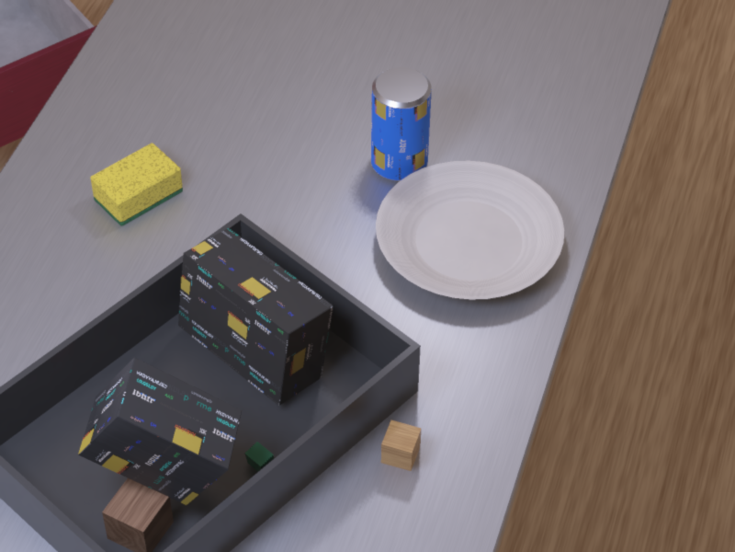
From the plate at column 469, row 230 to the sponge at column 137, row 184 it is 37 cm.
Between the cube at column 137, row 517 and the sponge at column 137, row 184, the greater distance from the camera belongs to the sponge.
Looking at the plate at column 469, row 230 and the surface at column 337, row 419, the one further back is the plate at column 469, row 230.
The estimated depth of the block at column 258, row 456 from the camera is 164 cm.
The surface at column 165, row 451 lies at roughly 152 cm from the camera.
The range from the camera to the surface at column 516, row 310 is 179 cm.
The estimated depth of the surface at column 512, row 149 from the camera is 196 cm.
